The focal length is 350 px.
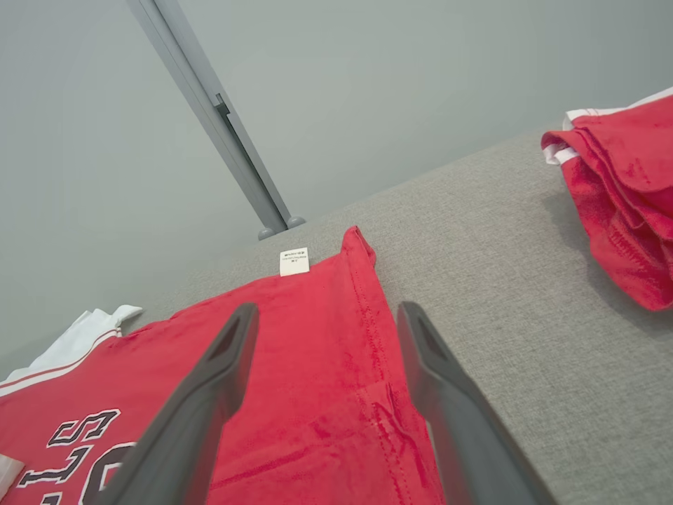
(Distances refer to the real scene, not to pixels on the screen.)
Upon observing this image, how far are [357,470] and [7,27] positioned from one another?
793 mm

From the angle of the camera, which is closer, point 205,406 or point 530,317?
point 205,406

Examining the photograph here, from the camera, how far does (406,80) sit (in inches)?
24.15

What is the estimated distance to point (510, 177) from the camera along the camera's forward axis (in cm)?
31.2

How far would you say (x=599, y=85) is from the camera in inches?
25.00

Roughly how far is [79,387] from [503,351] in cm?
33.8

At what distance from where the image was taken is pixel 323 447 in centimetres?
15.8

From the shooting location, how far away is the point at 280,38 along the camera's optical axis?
571 millimetres

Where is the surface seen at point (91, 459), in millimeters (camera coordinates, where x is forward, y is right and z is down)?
(209, -163, 137)

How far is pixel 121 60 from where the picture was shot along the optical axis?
22.30 inches

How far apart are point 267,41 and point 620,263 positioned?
582 mm

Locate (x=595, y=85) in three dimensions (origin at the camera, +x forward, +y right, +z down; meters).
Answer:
(0.635, 0.453, -0.291)

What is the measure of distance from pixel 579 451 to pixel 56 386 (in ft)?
1.31

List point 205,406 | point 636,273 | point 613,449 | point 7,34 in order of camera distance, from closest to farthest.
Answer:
point 205,406
point 613,449
point 636,273
point 7,34

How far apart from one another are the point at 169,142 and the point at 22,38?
260 mm

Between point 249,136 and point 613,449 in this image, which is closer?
point 613,449

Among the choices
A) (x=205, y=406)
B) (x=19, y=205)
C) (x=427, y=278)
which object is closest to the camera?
(x=205, y=406)

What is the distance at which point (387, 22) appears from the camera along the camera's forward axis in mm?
568

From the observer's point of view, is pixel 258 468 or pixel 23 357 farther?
pixel 23 357

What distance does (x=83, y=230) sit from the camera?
712 mm

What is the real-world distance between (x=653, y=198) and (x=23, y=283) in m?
1.07

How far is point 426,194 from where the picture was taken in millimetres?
347

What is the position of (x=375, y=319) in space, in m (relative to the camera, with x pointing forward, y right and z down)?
(0.205, 0.023, 0.040)
